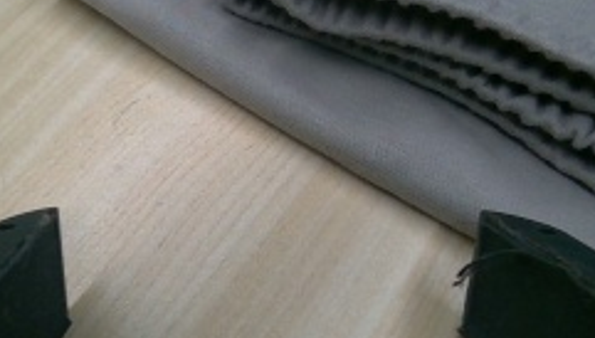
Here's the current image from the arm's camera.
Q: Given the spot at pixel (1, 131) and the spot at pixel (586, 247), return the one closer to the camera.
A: the spot at pixel (586, 247)
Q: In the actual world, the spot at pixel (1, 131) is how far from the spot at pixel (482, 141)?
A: 0.107 m
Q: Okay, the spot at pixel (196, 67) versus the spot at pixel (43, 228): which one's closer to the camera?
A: the spot at pixel (43, 228)
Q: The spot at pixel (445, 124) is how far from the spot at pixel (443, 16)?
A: 0.022 m
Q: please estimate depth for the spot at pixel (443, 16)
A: 0.115 m
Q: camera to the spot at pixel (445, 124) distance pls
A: 0.122 m
